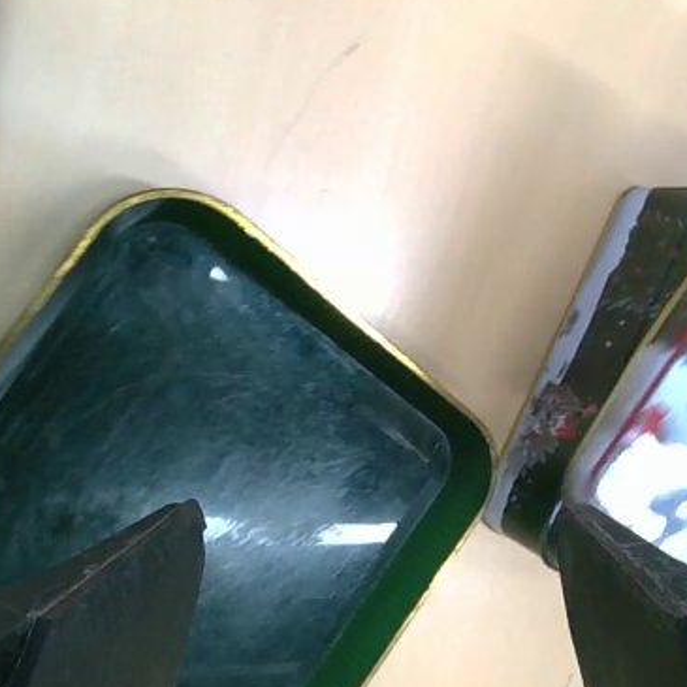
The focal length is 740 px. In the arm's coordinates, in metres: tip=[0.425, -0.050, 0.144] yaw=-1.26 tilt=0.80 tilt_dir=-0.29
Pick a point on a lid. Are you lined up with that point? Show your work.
Lid: at (179, 367)
Where the gripper would land if it went straight down: (208, 403)
Gap right in the picture: about -0.009 m
Gap up in the picture: about 0.013 m
Picture right, in the arm's axes = (cos(yaw), sin(yaw)) = (cos(-1.26), sin(-1.26)) = (0.306, -0.952)
Picture up, in the arm's axes = (-sin(yaw), cos(yaw)) = (0.952, 0.306)
Move = gap right * picture right + gap up * picture up = -0.009 * (0.306, -0.952) + 0.013 * (0.952, 0.306) = (0.010, 0.013) m
Goal = tip + move = (0.425, -0.050) + (0.010, 0.013) = (0.435, -0.037) m
Distance to move = sqrt(0.010^2 + 0.013^2) = 0.016 m
Lined up (within 0.02 m)? 0.016 < 0.02, so yes
